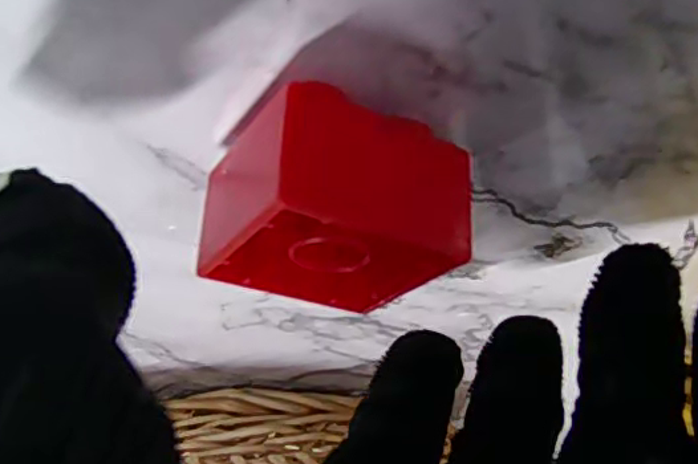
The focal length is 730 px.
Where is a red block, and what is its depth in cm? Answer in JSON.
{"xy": [340, 191], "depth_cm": 10.0}
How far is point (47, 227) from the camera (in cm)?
8.1
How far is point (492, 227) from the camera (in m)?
0.151
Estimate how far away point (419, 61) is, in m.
0.102
